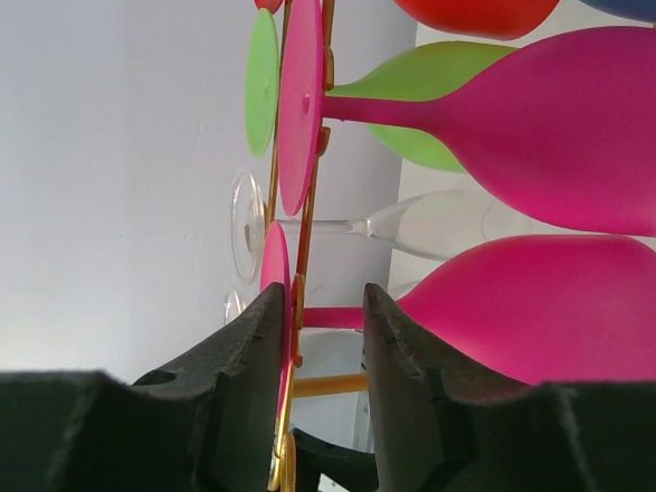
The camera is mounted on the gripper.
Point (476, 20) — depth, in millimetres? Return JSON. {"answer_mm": 250}
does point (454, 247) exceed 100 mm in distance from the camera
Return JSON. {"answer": true}
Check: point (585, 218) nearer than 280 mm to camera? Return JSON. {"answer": true}
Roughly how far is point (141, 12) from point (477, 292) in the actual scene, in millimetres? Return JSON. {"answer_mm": 648}
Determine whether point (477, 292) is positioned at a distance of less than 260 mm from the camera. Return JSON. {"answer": true}
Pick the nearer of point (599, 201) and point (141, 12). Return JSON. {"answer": "point (599, 201)"}
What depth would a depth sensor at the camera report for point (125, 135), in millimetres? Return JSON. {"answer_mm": 643}
